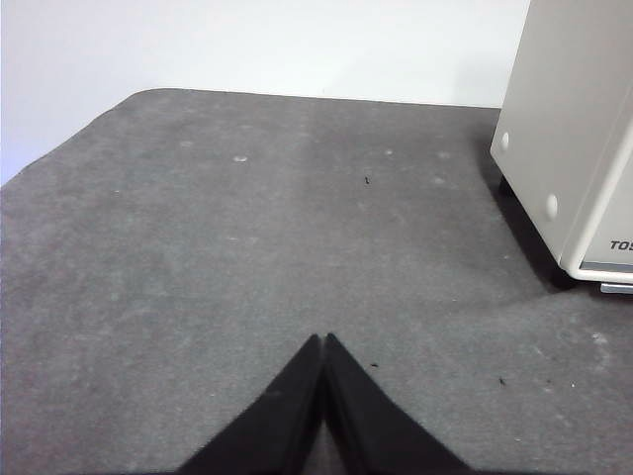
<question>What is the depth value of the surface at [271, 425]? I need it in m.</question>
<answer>Depth: 0.079 m.</answer>
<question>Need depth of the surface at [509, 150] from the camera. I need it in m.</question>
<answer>Estimated at 0.410 m.</answer>
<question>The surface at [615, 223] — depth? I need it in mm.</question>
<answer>Looks like 278 mm.</answer>
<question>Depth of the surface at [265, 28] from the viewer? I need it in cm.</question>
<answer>It's roughly 65.7 cm from the lens.</answer>
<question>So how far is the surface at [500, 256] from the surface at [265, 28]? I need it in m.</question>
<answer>Just about 0.490 m.</answer>
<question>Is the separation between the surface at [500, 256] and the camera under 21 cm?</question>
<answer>No</answer>
